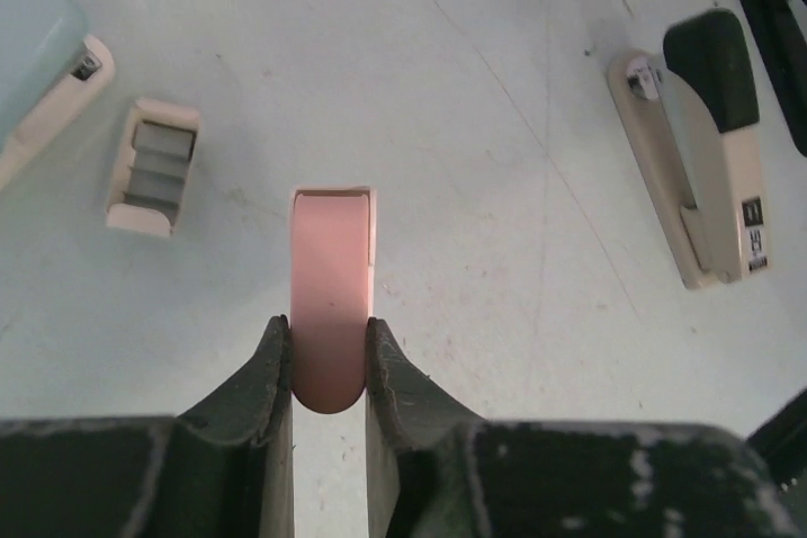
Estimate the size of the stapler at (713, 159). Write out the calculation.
Actual size ≈ 14.1 cm
Endpoints: (666, 34), (756, 273)
Apparent size = sqrt((756 - 666)^2 + (273 - 34)^2) = 255 px
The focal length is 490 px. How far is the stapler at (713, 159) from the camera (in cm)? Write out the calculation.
Distance from the camera = focal length * actual size / apparent size = 490 * 14.1 / 255 = 27.1 cm
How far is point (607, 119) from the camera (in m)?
0.297
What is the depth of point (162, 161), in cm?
23.8
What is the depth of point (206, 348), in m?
0.234
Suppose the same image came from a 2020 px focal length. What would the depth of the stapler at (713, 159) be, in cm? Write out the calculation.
Distance from the camera = focal length * actual size / apparent size = 2020 * 14.1 / 255 = 111.7 cm
